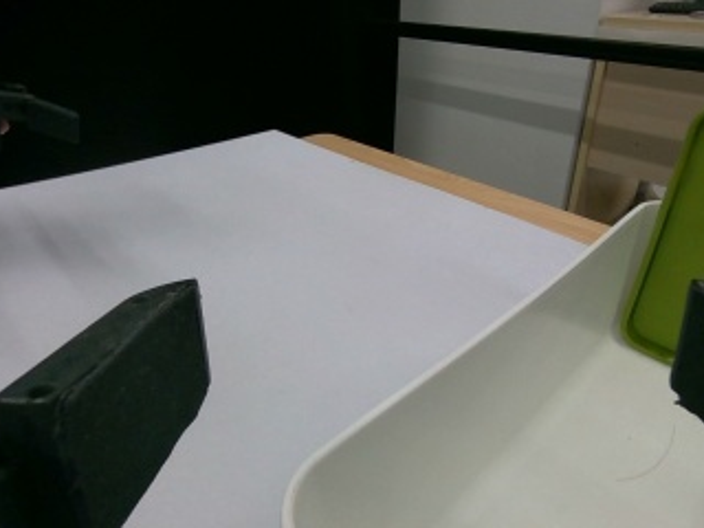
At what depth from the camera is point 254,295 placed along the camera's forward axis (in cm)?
36.9

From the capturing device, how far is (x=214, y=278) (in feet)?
1.292

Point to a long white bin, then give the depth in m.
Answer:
(447, 372), 0.163 m

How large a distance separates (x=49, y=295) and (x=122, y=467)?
36.9cm

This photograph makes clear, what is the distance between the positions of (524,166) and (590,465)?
1504mm

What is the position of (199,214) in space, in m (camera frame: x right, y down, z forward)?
(-0.153, -0.050, 0.500)

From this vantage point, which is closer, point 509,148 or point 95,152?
point 95,152

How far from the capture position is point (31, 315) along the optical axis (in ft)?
1.176

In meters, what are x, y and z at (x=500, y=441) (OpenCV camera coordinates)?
(0.073, 0.087, 0.229)

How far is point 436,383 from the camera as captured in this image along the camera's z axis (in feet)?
0.526

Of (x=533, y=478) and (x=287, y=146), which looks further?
(x=287, y=146)

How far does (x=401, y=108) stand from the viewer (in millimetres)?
1917

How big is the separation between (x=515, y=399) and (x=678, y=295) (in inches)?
5.22

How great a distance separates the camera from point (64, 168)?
1013 millimetres

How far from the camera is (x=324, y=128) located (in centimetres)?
138.5

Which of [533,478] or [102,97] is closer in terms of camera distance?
[533,478]

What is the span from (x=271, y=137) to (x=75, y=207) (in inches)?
11.72

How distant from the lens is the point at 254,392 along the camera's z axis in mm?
282
